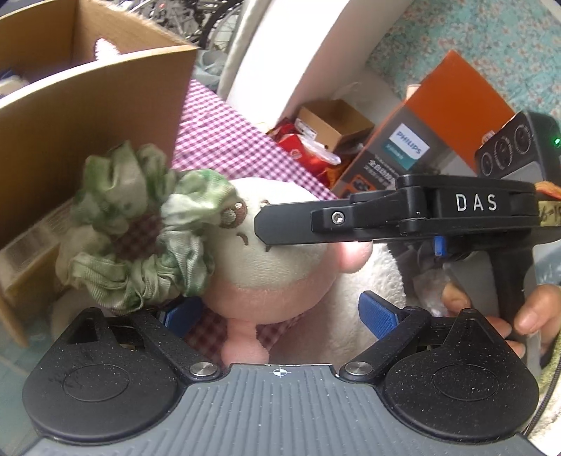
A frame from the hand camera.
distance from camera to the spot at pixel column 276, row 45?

roughly 750 mm

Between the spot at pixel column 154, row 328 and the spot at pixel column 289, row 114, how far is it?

roughly 975 mm

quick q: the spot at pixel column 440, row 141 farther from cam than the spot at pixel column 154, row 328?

yes

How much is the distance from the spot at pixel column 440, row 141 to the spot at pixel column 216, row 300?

roughly 621 mm

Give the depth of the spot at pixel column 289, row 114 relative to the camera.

roughly 926 mm

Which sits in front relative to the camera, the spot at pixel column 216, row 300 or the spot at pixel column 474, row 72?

the spot at pixel column 216, row 300

